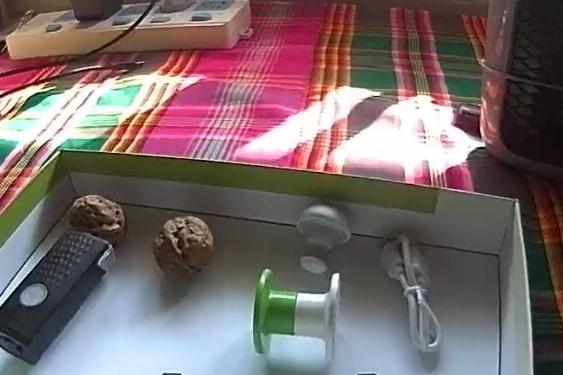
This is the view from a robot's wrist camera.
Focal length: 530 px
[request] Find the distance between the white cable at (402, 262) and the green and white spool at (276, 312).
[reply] 6.7 cm.
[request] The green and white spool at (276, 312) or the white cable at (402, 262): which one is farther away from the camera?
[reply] The white cable.
